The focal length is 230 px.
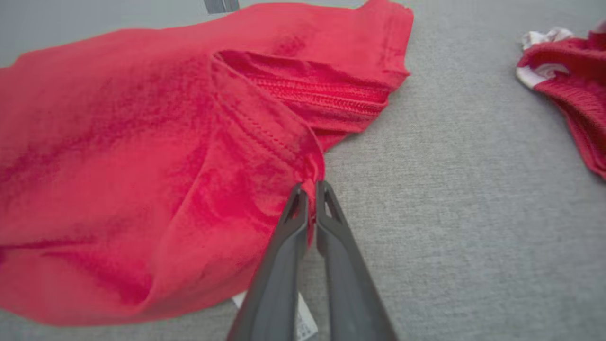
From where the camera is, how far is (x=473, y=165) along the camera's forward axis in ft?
0.436

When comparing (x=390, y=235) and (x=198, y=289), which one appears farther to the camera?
(x=390, y=235)

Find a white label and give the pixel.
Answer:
(303, 322)

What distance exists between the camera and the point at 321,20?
203mm

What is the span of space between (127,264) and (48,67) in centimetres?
10.6

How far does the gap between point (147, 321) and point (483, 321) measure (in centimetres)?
14.4

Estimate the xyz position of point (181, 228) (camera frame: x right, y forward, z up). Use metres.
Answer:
(-0.052, 0.100, -0.025)

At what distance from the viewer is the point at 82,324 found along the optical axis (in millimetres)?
97

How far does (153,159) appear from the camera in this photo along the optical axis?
121 millimetres

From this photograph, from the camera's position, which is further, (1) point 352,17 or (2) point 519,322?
(1) point 352,17

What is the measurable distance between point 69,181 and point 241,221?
0.301 feet

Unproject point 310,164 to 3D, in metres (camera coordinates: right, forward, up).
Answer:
(0.004, 0.116, 0.003)

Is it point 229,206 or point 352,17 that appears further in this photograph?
point 352,17

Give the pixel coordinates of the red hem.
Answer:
(310, 171)

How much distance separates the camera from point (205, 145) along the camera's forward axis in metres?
0.124

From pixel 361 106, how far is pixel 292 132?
0.046 m

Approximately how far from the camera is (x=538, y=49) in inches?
6.16

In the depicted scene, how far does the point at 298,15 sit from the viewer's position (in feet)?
0.633

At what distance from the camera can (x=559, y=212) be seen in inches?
4.63
